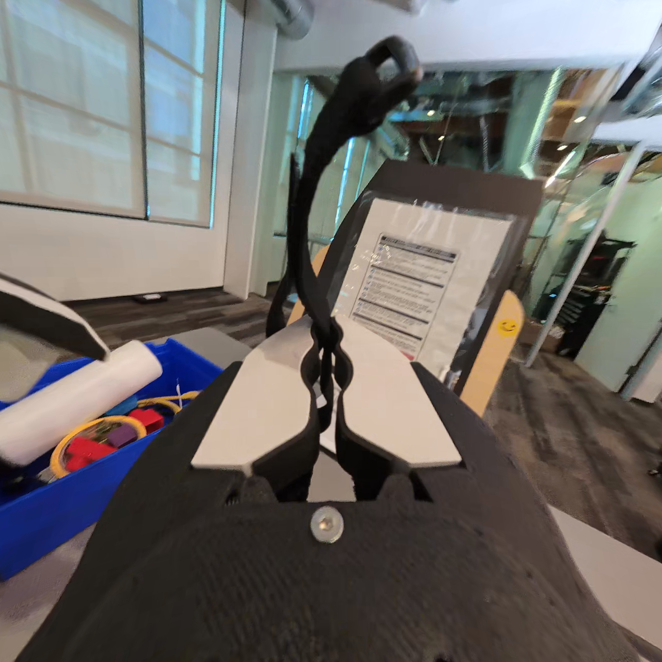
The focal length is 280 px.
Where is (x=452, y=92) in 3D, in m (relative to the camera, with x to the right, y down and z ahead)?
(1.338, -2.613, 3.049)

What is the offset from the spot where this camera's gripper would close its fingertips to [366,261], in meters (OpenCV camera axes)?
(0.060, -0.108, 0.313)

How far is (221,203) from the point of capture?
3250 millimetres

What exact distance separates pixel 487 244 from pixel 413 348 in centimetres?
17.5

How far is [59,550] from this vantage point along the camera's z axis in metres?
0.289

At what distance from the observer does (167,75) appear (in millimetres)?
2438

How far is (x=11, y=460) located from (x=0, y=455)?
0.012 metres

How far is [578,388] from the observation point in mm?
3068

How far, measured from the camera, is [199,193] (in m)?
3.038

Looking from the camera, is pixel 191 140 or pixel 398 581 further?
pixel 191 140

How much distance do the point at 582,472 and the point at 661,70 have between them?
2.725 metres

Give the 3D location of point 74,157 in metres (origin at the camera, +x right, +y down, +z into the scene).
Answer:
(-1.954, -1.319, 2.114)

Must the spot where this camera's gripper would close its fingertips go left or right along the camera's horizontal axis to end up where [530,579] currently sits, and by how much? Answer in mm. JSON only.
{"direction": "right", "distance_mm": 33}

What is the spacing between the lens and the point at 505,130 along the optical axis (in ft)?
12.892

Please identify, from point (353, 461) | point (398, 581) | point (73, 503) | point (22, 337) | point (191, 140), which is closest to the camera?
point (398, 581)

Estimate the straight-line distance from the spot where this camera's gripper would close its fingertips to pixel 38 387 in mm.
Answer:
476

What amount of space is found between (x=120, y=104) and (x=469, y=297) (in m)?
3.184

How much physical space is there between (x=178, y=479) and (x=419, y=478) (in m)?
0.053

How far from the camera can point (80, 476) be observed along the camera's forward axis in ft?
0.886

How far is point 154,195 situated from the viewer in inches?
105.42

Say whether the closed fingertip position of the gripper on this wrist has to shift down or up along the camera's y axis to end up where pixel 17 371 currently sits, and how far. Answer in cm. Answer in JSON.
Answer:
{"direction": "down", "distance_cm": 2.9}

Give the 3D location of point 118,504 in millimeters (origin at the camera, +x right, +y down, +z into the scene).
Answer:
(-43, 36, 57)

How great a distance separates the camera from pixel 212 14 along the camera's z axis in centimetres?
256.6

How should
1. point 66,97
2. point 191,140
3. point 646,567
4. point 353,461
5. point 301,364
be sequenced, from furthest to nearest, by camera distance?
point 191,140
point 66,97
point 646,567
point 301,364
point 353,461

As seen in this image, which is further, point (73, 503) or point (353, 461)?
point (73, 503)

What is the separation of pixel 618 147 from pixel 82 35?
16.025 feet

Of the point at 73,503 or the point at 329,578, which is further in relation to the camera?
the point at 73,503
